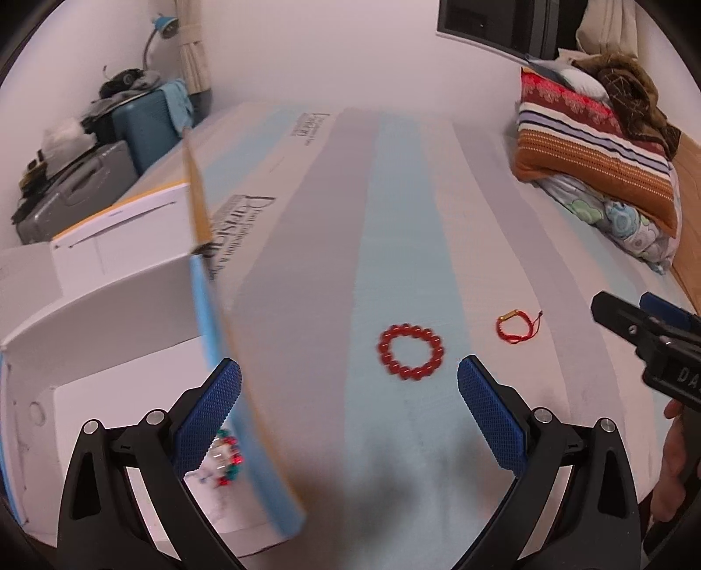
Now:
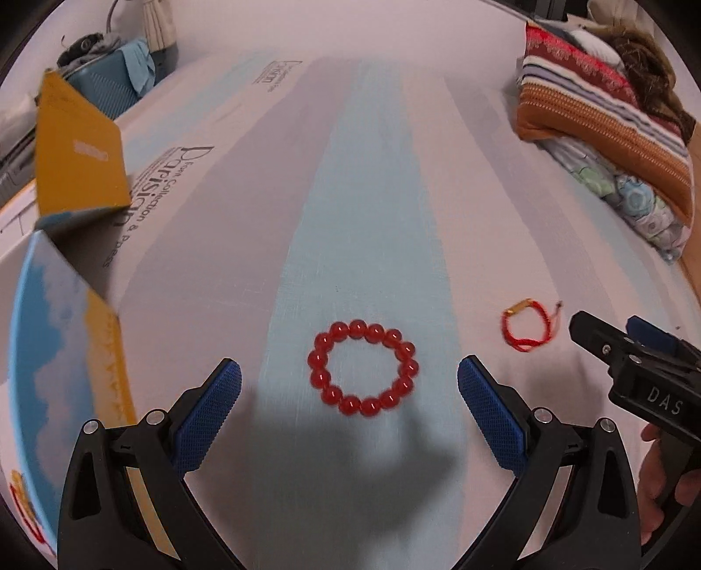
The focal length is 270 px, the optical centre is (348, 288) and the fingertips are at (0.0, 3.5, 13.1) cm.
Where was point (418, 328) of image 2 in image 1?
[442, 328]
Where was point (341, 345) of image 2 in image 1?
[396, 339]
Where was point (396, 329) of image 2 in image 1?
[429, 328]
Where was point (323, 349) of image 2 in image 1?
[386, 341]
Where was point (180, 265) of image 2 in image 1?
[277, 290]
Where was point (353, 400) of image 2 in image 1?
[406, 371]
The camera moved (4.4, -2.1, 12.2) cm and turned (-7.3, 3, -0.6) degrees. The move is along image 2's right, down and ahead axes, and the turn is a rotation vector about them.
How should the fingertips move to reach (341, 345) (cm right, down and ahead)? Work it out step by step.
In image 1: (396, 339)
Lens distortion: small
With the camera's turn undone = (396, 339) rotated by (7.3, -3, 0.6) degrees = (381, 304)
Disparity in y = 304 - 345 = -41 px
Pixels from centre = 304 - 288 = 16 px
Depth = (focal length * move down - pixels from centre * move ahead) / disparity = (270 * (-2.1) - 16 * 12.2) / (-41) = (-567 - 195.2) / (-41) = -762.2 / (-41) = 18.6 cm
Right of the camera = (x - centre x) * depth / focal length = (341 - 348) * 18.6 / 270 = -0.5 cm
Down from the camera = (y - centre y) * depth / focal length = (345 - 288) * 18.6 / 270 = 3.9 cm
Offset = (right, down, depth) - fingertips = (-0.5, 3.9, 18.6) - (0.0, 3.5, 13.1) = (-0.5, 0.4, 5.5) cm
Between the fingers? no
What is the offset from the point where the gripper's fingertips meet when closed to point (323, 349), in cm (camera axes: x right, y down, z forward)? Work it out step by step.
In image 1: (386, 341)
Lens distortion: small
With the camera's turn undone = (386, 341) rotated by (7.3, -3, 0.6) degrees = (371, 306)
Disparity in x = 371 - 323 = 48 px
Pixels from centre = 371 - 348 = 23 px
Depth = (focal length * move right - pixels from centre * move ahead) / disparity = (270 * 4.4 - 23 * 12.2) / 48 = (1188 - 280.6) / 48 = 907.4 / 48 = 18.9 cm
Right of the camera = (x - centre x) * depth / focal length = (323 - 348) * 18.9 / 270 = -1.7 cm
Down from the camera = (y - centre y) * depth / focal length = (349 - 288) * 18.9 / 270 = 4.3 cm
Offset = (right, down, depth) - fingertips = (-1.7, 4.3, 18.9) - (0.0, 3.5, 13.1) = (-1.7, 0.8, 5.8) cm
Between the fingers? no
